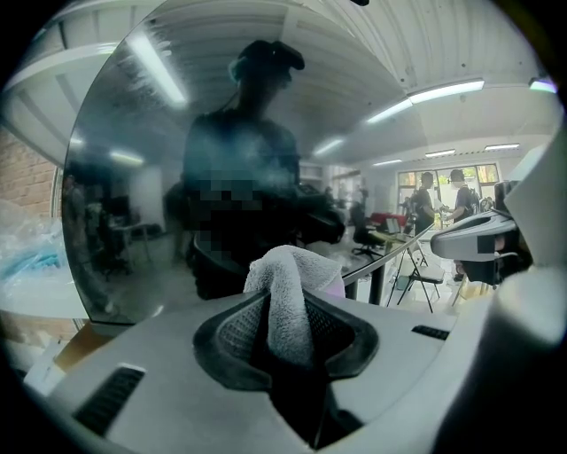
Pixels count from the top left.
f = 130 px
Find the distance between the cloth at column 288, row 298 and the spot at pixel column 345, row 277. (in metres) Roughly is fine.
They're about 0.10 metres apart.

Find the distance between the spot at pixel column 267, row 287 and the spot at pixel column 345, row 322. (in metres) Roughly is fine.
They're about 0.07 metres apart.

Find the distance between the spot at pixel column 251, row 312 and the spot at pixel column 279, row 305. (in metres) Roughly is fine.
They're about 0.02 metres apart.

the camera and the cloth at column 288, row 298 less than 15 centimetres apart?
Yep.

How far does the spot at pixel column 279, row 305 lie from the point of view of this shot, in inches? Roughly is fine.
It's about 4 inches away.

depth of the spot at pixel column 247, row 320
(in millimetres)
It's about 81 millimetres away.

